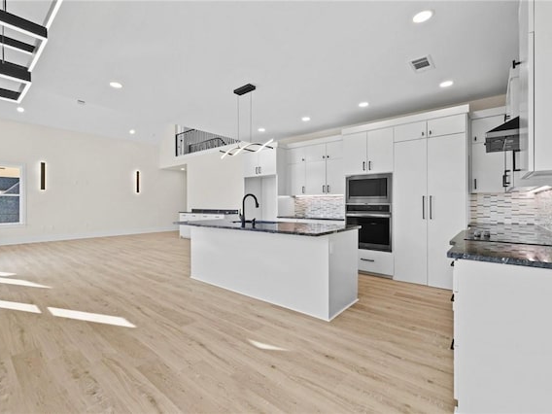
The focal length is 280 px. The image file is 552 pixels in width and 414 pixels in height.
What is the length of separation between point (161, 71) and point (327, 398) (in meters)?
3.65

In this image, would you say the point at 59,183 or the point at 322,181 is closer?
the point at 322,181

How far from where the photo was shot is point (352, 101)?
4336 millimetres

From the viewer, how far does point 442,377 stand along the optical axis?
191 centimetres

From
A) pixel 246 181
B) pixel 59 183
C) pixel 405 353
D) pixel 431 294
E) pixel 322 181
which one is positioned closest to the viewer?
pixel 405 353

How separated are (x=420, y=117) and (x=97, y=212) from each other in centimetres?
971

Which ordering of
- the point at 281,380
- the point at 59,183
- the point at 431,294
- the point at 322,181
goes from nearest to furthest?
the point at 281,380
the point at 431,294
the point at 322,181
the point at 59,183

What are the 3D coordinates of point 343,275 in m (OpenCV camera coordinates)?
(0.74, 0.76, 3.08)

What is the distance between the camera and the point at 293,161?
601 centimetres

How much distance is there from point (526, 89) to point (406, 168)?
287 centimetres

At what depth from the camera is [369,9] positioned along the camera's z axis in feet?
7.51

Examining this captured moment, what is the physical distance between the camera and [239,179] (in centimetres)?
813

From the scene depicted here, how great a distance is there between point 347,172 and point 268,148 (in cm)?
191

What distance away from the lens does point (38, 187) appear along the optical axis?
7.89 metres

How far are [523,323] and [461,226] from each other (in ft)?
9.15

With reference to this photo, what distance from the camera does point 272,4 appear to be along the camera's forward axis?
2205 mm

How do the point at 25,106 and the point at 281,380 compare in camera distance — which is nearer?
the point at 281,380

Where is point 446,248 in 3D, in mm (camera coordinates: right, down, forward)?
(2367, 574, 3944)

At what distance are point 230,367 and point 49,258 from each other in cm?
587

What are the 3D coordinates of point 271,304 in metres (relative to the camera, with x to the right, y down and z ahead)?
(-0.06, 1.13, 3.21)

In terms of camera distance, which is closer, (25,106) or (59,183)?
(25,106)

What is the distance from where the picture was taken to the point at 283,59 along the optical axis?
306 cm

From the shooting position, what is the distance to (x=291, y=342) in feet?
7.72
